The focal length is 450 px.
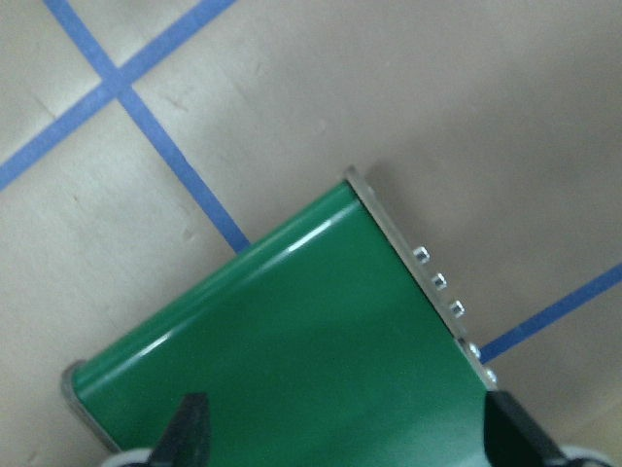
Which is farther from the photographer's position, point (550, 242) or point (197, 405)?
point (550, 242)

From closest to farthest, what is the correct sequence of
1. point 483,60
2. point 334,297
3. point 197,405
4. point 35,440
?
point 197,405 < point 334,297 < point 483,60 < point 35,440

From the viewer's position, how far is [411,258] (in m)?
0.180

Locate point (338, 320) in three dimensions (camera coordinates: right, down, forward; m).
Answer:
(0.010, 0.036, 0.188)

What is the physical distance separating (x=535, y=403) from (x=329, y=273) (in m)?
0.179

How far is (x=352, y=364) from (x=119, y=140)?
0.166 metres

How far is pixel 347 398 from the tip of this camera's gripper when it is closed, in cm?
3.8

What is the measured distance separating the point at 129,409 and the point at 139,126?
0.139 m

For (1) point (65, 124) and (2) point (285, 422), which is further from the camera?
(1) point (65, 124)

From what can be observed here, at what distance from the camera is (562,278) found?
0.255 meters

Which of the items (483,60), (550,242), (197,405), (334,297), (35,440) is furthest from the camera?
(35,440)

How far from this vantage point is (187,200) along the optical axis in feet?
0.806

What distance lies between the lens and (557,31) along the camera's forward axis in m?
0.225

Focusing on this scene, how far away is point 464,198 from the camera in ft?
0.804

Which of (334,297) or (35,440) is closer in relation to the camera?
(334,297)

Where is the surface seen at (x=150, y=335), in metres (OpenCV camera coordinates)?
(-0.071, 0.044, 0.192)

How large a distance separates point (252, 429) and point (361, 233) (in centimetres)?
10.0

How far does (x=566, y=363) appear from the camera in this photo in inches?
10.51

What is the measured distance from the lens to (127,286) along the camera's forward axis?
257 mm

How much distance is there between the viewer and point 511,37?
22.6cm

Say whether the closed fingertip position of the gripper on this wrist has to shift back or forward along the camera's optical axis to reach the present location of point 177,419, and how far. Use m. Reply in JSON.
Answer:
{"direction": "back", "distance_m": 0.036}

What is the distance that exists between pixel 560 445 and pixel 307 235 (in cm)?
22.7

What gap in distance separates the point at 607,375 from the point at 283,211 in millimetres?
218

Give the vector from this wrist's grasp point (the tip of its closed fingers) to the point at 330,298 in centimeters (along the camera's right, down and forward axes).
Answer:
(-0.5, -3.2, 2.5)

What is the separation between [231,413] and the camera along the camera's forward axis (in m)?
0.197

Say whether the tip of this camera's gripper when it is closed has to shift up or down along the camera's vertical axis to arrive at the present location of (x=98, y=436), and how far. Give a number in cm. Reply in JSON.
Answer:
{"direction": "down", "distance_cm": 3.2}

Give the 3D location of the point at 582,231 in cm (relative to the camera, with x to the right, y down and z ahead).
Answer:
(14.8, -0.1, 24.9)
